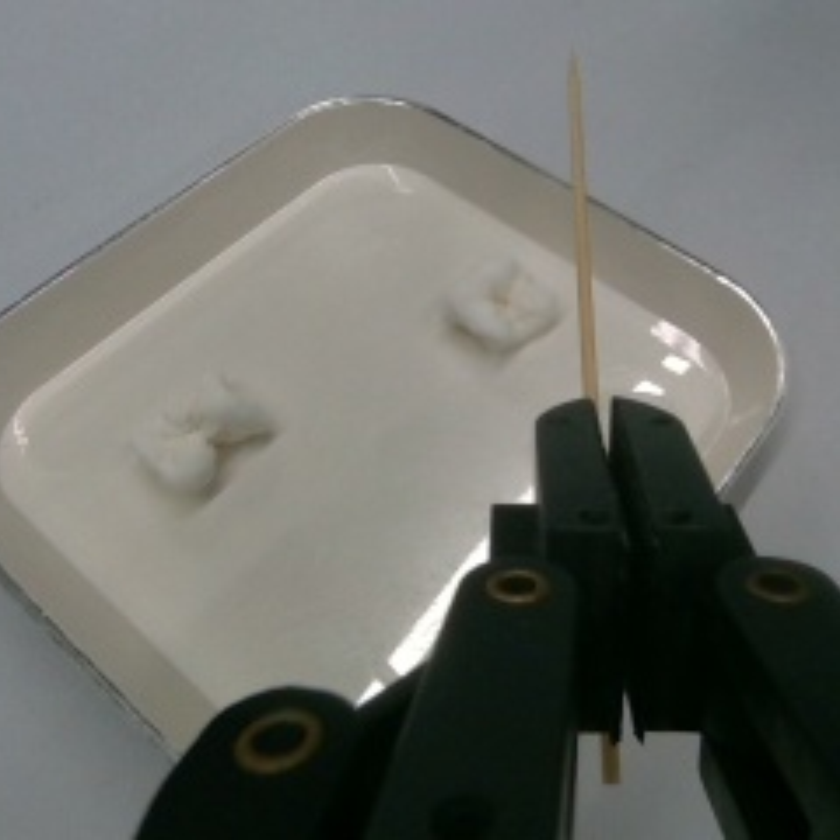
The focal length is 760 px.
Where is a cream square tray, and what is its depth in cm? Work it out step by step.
Pixel: (260, 586)
Endpoints: (55, 633), (532, 169)
Size in pixels = √((532 - 55)² + (633 - 169)²) = 665 px
Actual size ≈ 15.0 cm
Distance = focal length · actual size / size in pixels = 760 · 15.0 / 665 = 17.1 cm
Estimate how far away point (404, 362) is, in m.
0.187
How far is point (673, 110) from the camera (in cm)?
24.3
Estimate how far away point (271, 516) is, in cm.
16.6
